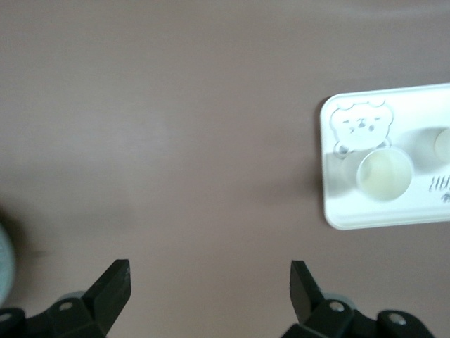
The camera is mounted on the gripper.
> Ignoring left and right, is the bear-printed tray @ 403,120 up or down from the cup @ 380,172 in the picture?
up
> Does the cup @ 380,172 appear to the right of the jaws? (Y/N)
Y
> Say right or left: where is the bear-printed tray @ 403,120 relative to the gripper jaws in the photo?
right
